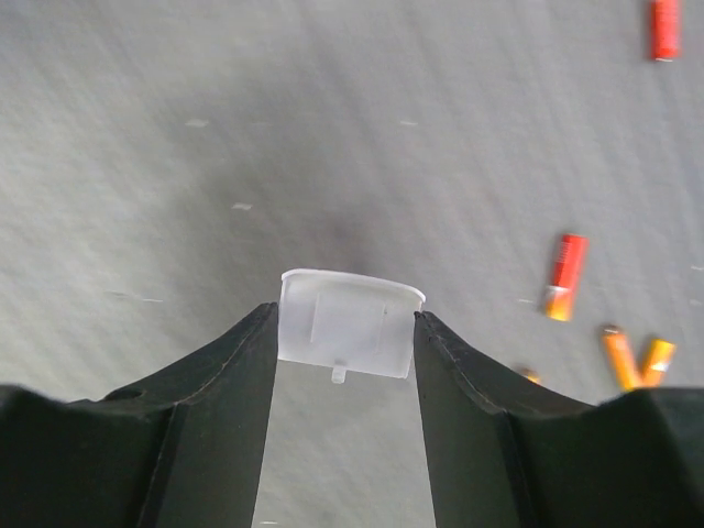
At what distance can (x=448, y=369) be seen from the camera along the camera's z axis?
0.09 meters

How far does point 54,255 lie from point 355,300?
110 millimetres

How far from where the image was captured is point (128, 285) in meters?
0.16

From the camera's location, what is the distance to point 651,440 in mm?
35

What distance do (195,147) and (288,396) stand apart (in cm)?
11.0

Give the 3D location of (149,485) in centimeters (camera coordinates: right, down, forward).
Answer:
(-2.8, 3.0, 5.8)

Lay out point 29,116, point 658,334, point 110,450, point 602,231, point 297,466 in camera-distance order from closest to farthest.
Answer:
point 110,450
point 29,116
point 297,466
point 602,231
point 658,334

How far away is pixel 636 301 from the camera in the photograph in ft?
0.78

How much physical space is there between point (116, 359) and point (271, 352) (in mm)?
78

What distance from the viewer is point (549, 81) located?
19.9 cm

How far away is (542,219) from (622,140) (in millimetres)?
60

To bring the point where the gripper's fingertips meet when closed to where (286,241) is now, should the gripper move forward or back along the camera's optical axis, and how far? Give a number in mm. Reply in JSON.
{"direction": "forward", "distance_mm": 27}

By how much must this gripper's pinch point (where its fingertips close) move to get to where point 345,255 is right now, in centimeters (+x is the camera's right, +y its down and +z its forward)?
(-0.1, -2.1, 3.6)

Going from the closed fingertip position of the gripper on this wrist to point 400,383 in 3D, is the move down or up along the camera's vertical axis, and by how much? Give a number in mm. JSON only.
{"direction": "down", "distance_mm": 39}

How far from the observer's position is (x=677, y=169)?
0.23 metres

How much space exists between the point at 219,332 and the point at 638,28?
9.54 inches

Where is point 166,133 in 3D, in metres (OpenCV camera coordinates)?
(-0.069, -0.048, 0.157)

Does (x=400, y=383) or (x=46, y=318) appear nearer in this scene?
(x=46, y=318)

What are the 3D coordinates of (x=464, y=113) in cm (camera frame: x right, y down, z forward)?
(4.9, -6.6, 18.9)

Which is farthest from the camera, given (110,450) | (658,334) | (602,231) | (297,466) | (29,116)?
(658,334)

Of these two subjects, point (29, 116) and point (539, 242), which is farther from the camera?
point (539, 242)

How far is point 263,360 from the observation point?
0.12 m

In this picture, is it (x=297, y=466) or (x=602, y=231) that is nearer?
(x=297, y=466)

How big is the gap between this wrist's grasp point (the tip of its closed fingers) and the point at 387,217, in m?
0.06

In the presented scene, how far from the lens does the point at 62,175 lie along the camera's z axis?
0.15m

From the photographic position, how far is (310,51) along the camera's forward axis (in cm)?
16.6
